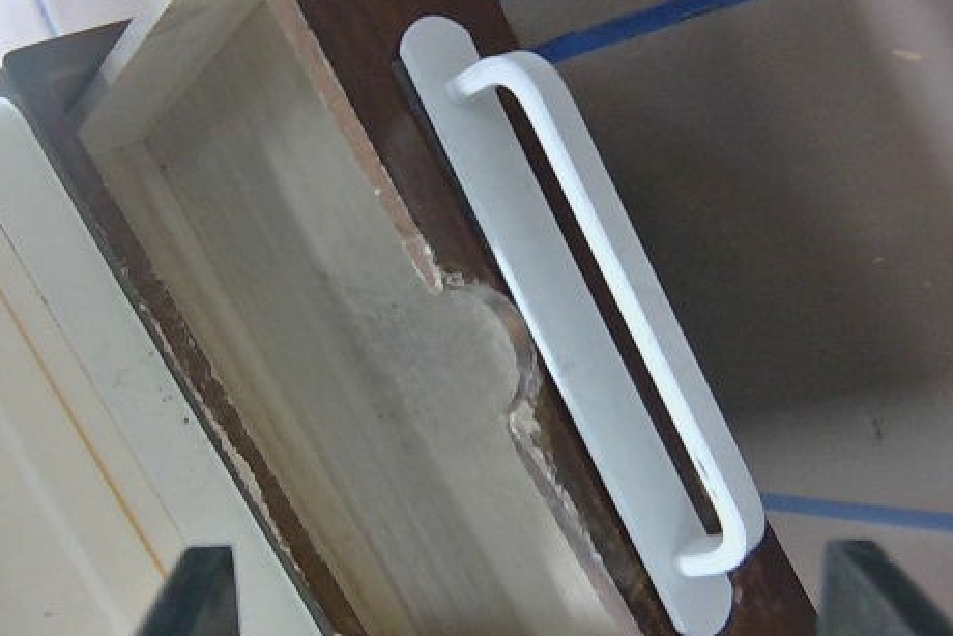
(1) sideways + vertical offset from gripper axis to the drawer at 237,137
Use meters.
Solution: To center the drawer at 237,137 on the tool axis, the gripper moves 0.112 meters to the left and 0.060 meters up.
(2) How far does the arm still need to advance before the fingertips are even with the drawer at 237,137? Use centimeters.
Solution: The along-axis distance from the fingertips to the drawer at 237,137 works out to 27.2 centimeters.
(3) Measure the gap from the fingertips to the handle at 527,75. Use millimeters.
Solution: The gap from the gripper tips to the handle at 527,75 is around 146 millimeters.
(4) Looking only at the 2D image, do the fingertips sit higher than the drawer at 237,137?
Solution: No.
